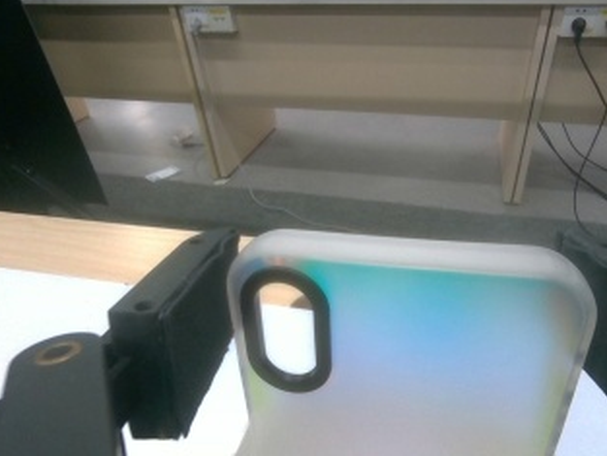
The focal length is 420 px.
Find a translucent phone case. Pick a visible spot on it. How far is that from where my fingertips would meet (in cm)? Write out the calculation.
Where the fingertips would meet: at (388, 248), depth ≈ 11.2 cm
Translucent phone case: at (456, 321), depth ≈ 7.9 cm
Forward = object depth − fingertip depth = 7.9 − 11.2 = -3.3 cm
Right of the fingertips ≈ 1.0 cm
Down from the fingertips ≈ 1.2 cm
Distance = √(forward² + right² + down²) = √((-3.3)² + 1.0² + 1.2²) = 3.7 cm
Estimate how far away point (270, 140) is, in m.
2.124
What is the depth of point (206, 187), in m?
1.758
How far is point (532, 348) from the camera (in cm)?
8.0
